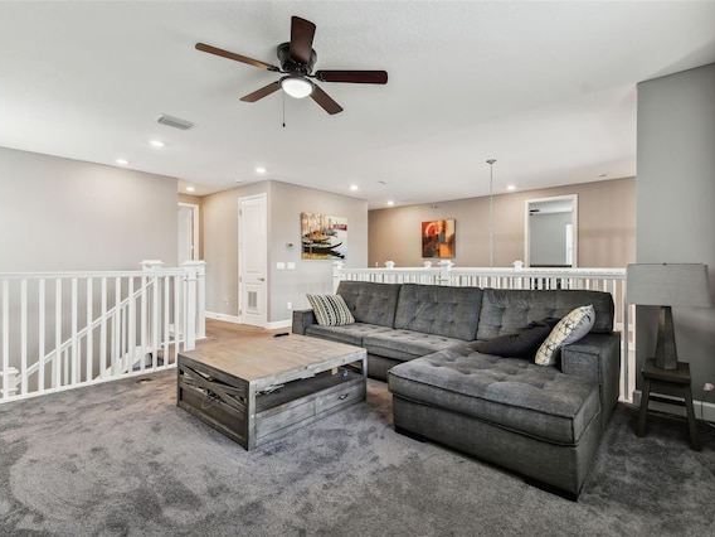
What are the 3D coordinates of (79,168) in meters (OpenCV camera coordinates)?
(-3.98, -1.44, 5.45)

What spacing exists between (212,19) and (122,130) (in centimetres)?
253

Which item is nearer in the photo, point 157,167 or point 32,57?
point 32,57

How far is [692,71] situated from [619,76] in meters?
0.48

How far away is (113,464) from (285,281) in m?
4.74

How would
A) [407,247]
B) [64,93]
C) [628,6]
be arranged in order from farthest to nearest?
[407,247] > [64,93] > [628,6]

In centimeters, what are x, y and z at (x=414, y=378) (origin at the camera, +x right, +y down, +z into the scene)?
(35, 67, 225)

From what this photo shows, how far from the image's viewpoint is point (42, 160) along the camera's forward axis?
5142 millimetres

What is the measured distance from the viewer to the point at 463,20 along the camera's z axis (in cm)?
220

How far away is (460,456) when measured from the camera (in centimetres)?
208

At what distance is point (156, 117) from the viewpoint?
3789 millimetres

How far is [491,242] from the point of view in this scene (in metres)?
7.67

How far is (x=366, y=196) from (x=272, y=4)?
5.86m

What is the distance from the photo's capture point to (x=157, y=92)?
3.23m

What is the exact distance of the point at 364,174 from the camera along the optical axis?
610 centimetres

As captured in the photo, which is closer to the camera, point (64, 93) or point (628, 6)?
point (628, 6)

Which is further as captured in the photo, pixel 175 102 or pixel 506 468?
pixel 175 102

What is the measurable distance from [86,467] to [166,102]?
2935 mm

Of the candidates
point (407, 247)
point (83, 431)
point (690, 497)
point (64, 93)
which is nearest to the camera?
point (690, 497)

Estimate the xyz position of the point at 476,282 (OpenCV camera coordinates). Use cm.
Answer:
(164, 20, 508)

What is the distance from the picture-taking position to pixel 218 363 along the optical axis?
98.8 inches

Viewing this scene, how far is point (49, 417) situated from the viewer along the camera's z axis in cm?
264

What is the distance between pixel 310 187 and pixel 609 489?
20.6ft
